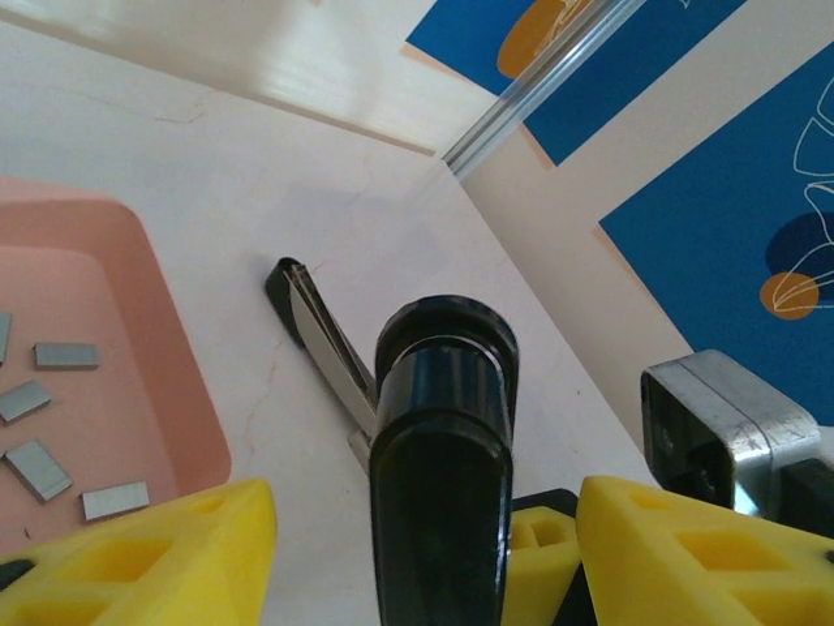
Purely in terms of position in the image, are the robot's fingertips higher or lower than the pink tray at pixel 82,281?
lower
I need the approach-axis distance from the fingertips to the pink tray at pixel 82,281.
195 millimetres
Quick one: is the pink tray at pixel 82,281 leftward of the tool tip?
yes
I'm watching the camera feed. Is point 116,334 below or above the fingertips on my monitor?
above
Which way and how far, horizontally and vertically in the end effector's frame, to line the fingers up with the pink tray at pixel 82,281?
192 millimetres to the left, then 36 millimetres down
